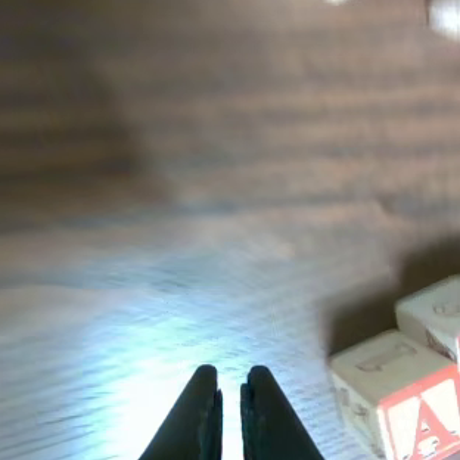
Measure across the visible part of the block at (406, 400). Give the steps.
Physical span ≈ 3.8 cm
Edge pixels: (348, 427), (459, 377)
Span in the image = sqrt((459 - 348)^2 + (427 - 377)^2) = 122 px
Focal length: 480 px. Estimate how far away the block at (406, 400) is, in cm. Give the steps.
Depth = focal length * physical span / span in the image = 480 * 3.8 / 122 = 15.0 cm
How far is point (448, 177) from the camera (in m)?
0.168
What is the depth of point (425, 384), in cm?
14.1
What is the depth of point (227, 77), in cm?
14.0
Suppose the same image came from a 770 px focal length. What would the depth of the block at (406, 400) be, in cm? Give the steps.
Depth = focal length * physical span / span in the image = 770 * 3.8 / 122 = 24.0 cm
